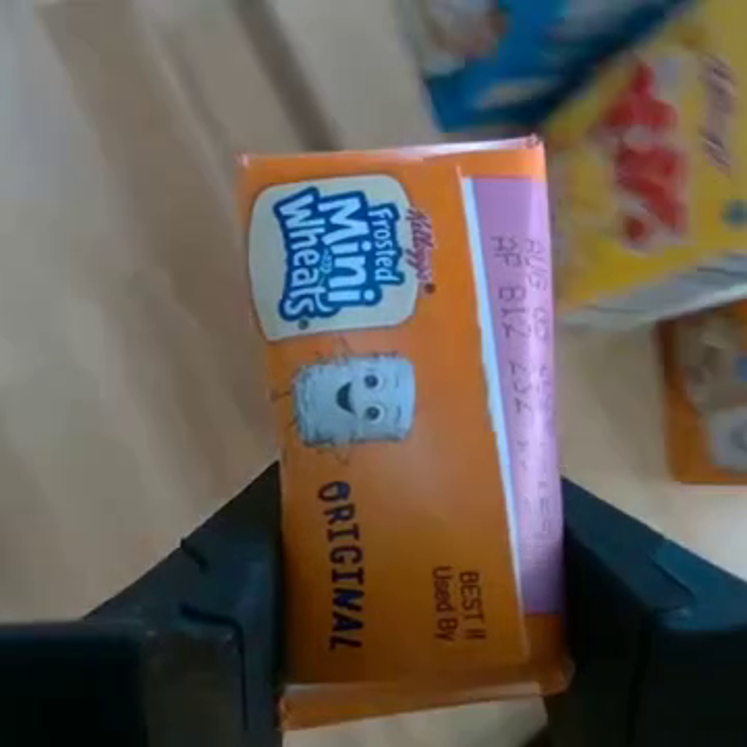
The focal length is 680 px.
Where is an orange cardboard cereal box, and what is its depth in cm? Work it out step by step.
Pixel: (399, 235)
Edges: (388, 153), (434, 705)
Size in the image = √((434 − 388)² + (705 − 153)²) = 554 px
Physical size ≈ 6.3 cm
Depth = focal length × physical size / size in the image = 680 × 6.3 / 554 = 7.7 cm
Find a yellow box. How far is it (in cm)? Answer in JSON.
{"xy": [727, 156], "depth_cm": 18.9}
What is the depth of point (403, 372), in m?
0.076
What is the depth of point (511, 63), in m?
0.229
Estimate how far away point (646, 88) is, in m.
0.213
